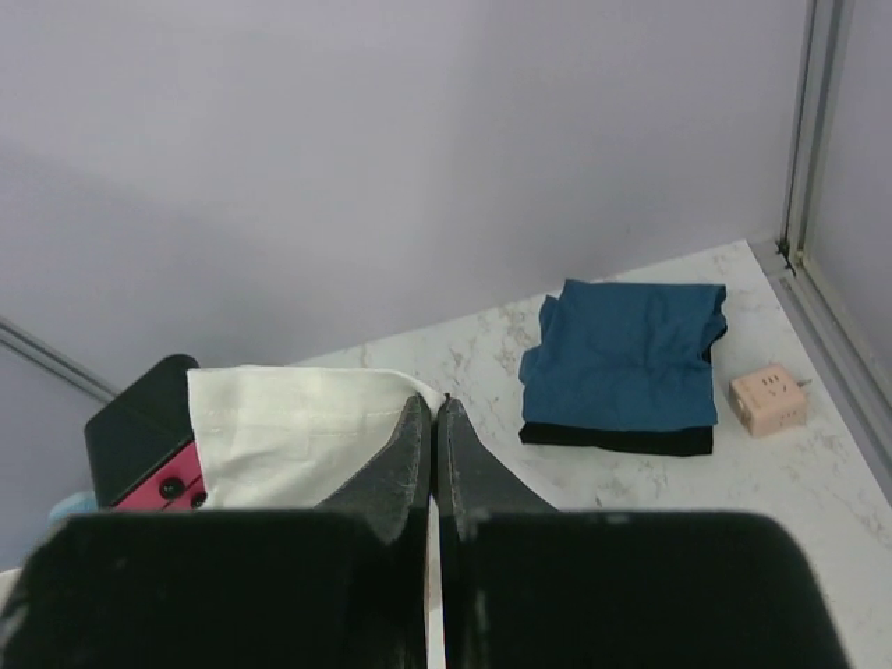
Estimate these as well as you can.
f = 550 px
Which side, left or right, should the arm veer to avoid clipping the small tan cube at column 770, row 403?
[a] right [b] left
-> b
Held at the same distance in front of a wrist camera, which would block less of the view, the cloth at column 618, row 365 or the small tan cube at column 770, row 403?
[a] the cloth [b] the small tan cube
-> b
